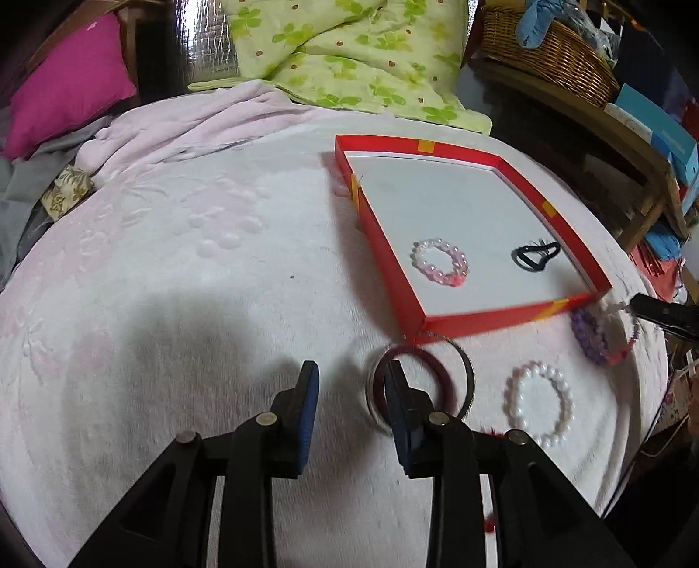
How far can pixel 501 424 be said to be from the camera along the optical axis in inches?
5.30

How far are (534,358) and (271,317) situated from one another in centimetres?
19.0

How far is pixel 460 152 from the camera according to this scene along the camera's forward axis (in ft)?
1.059

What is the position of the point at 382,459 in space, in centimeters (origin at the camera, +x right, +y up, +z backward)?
(1.7, -8.2, -12.1)

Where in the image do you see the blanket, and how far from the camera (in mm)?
[175, 262], 179 mm

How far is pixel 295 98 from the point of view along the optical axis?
474 mm

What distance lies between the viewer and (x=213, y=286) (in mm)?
171

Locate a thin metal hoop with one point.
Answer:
[470,376]

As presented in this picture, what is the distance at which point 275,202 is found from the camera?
0.235 m

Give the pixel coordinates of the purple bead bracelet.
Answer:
(594, 334)

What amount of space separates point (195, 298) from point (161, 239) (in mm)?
87

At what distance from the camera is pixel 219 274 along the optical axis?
177mm

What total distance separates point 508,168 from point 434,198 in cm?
19.1

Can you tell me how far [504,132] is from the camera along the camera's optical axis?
0.859 metres

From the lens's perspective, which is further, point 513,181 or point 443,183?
point 513,181

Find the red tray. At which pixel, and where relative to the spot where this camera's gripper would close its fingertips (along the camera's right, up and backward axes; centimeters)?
[516, 316], offset (11.5, 2.3, -2.8)

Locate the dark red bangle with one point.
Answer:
(441,372)

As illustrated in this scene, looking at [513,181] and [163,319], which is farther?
[513,181]

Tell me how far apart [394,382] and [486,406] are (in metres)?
0.082

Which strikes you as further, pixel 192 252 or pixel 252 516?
pixel 192 252

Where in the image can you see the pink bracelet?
(439,262)

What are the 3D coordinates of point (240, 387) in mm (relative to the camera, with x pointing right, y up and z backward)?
(-60, -48, -134)

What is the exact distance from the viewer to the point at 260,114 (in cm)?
36.2
